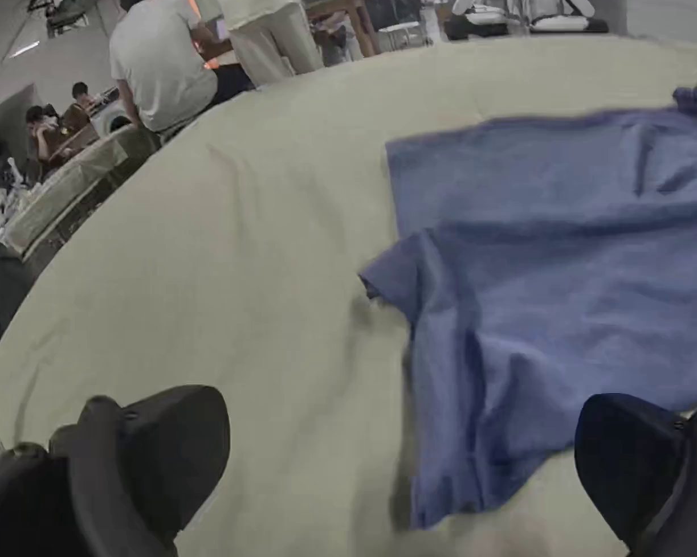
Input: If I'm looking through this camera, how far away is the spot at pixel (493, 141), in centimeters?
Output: Approx. 27.0 cm
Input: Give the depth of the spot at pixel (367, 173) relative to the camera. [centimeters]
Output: Approx. 32.0 cm
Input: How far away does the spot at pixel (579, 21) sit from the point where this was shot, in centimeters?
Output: Approx. 159.1 cm
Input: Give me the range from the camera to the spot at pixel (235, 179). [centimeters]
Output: Approx. 42.7 cm
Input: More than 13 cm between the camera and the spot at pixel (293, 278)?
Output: Yes
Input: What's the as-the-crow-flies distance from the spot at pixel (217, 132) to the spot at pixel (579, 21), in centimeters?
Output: Approx. 292.9 cm
